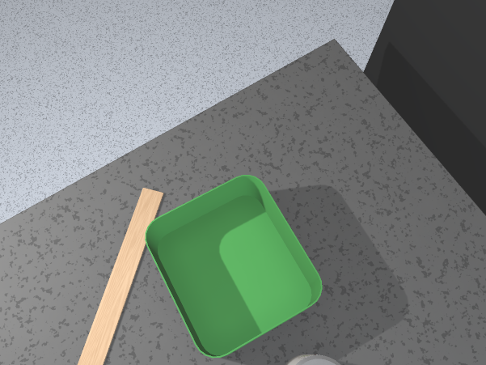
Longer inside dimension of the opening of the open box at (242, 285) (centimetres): 19
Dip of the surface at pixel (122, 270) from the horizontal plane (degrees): 0
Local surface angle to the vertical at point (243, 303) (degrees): 90
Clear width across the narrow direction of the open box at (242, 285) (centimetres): 17
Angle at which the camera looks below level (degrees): 69
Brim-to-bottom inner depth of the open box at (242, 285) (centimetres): 8
